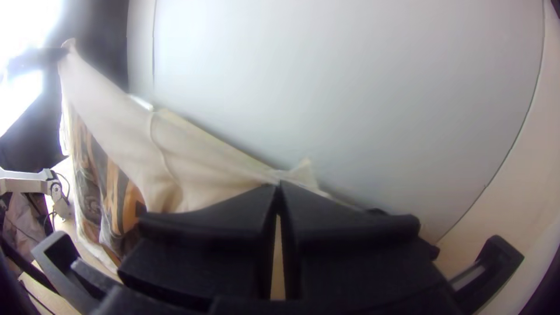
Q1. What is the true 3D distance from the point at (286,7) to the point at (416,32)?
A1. 408 mm.

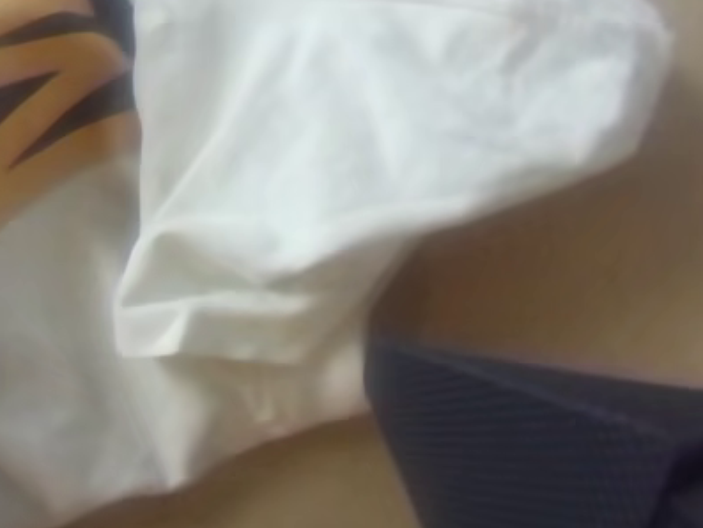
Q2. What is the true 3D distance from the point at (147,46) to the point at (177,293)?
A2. 88 mm.

